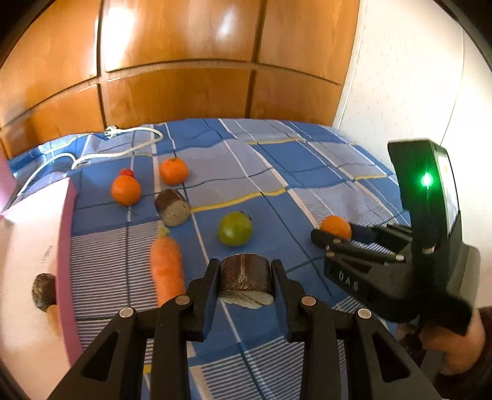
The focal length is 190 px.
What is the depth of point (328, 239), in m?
0.165
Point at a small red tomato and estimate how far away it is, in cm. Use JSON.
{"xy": [126, 172], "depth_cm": 21.1}
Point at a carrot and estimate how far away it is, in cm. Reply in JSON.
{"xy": [168, 270], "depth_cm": 13.2}
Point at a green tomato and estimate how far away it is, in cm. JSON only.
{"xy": [235, 228], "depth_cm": 16.9}
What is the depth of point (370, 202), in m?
0.270
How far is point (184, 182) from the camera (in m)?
0.247
